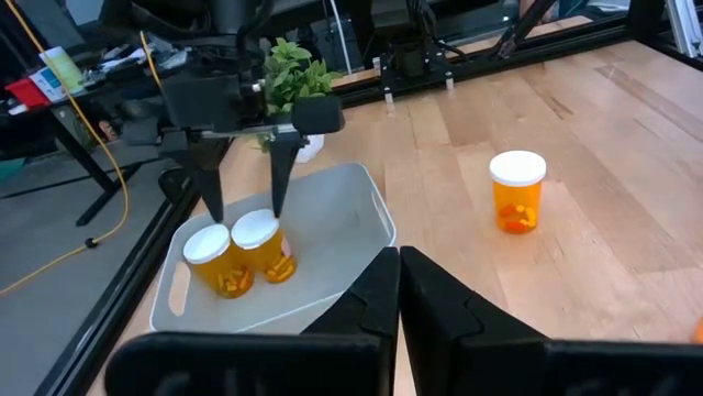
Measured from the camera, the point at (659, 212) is 30.8 cm away.
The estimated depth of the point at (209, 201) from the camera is 32.6 cm.
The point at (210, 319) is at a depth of 33.9 cm.
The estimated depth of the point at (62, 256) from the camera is 207.5 cm.
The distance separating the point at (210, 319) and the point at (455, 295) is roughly 32.5 cm.
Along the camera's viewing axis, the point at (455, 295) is 7.2 cm out.
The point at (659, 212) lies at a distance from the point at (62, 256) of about 268.2 cm.
